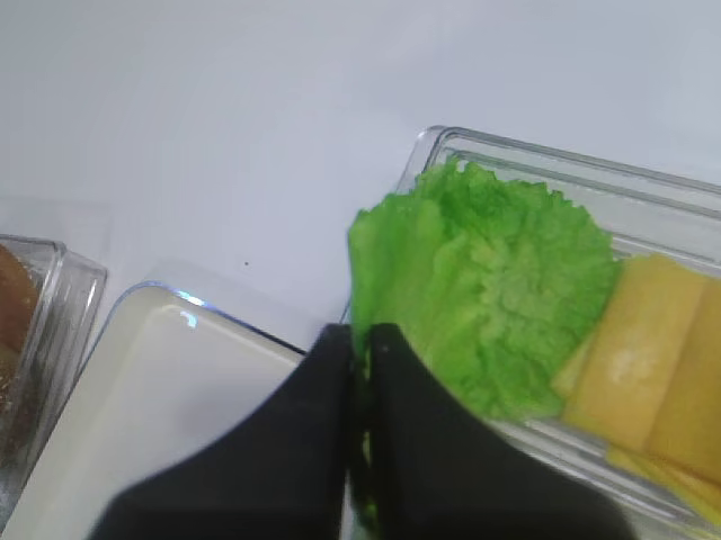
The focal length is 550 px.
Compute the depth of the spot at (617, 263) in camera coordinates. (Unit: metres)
approximately 0.262 metres

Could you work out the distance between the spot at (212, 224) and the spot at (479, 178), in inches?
approximately 7.7 inches

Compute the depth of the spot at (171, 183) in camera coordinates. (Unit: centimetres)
approximately 40.8 centimetres

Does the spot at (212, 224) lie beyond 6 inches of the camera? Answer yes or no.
yes

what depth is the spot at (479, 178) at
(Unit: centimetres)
approximately 28.3 centimetres

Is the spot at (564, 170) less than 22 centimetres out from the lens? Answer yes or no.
no

